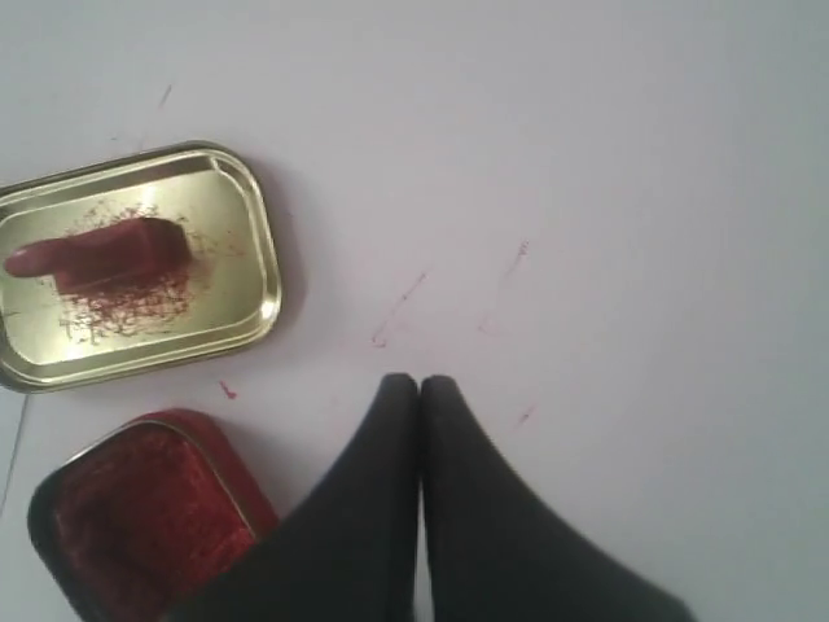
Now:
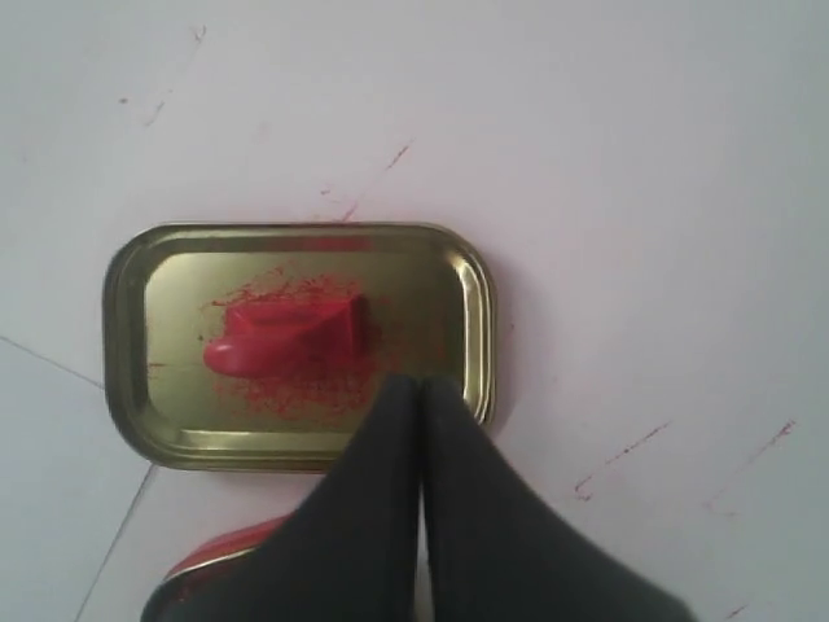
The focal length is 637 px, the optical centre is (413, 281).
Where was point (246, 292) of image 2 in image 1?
[69, 235]
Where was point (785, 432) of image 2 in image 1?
[524, 252]
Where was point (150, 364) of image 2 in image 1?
[5, 315]
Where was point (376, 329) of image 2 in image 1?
[181, 243]
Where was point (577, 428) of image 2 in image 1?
[362, 289]
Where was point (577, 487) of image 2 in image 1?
[373, 338]
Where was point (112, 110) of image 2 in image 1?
out of view
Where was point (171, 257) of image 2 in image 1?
[6, 219]
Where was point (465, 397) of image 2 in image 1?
[264, 282]
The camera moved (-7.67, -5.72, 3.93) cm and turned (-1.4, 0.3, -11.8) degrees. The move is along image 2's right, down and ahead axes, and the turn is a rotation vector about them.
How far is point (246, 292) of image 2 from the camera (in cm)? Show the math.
Match in image 1: (69, 235)
Lens distortion: small
With the camera's turn undone = (69, 235) rotated by (1.4, -0.3, 11.8) degrees = (82, 149)
Parallax in x = 82 - 246 = -164 px
Pixels from centre = 82 - 413 = -331 px
Depth = (focal length × move right - pixels from centre × move ahead) / parallax = (637 × (-7.67) - (-331) × 3.93) / (-164) = (-4885.79 - (-1300.83)) / (-164) = -3584.96 / (-164) = 21.9 cm
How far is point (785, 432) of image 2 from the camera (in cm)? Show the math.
Match in image 1: (524, 252)
Lens distortion: small
With the camera's turn undone = (524, 252) rotated by (1.4, -0.3, 11.8) degrees = (526, 260)
Parallax in x = 526 - 785 = -259 px
Pixels from centre = 526 - 413 = 113 px
Depth = (focal length × move right - pixels from centre × move ahead) / parallax = (637 × (-7.67) - 113 × 3.93) / (-259) = (-4885.79 - 444.09) / (-259) = -5329.88 / (-259) = 20.6 cm
